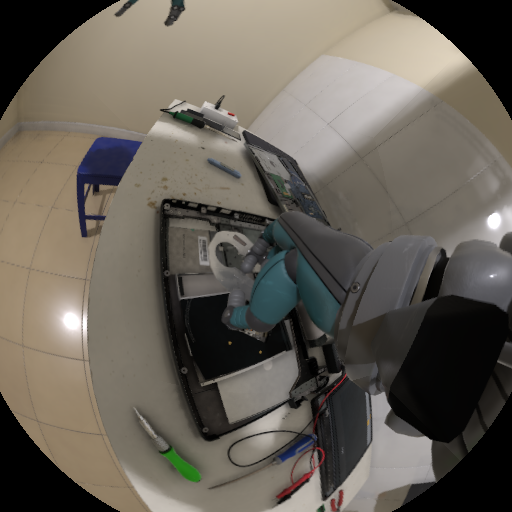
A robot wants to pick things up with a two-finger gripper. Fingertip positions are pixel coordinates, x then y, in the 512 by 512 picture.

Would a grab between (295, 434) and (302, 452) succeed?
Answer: Yes

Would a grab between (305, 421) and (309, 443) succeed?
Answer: No

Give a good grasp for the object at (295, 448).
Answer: [[283, 443], [292, 457]]

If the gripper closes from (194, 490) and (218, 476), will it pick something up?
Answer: No

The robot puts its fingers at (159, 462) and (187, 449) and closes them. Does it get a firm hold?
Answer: Yes

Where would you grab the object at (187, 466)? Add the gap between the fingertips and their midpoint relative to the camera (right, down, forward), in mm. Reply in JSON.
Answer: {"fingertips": [[152, 454], [179, 441]], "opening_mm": 39, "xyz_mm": [-96, 205, 85]}

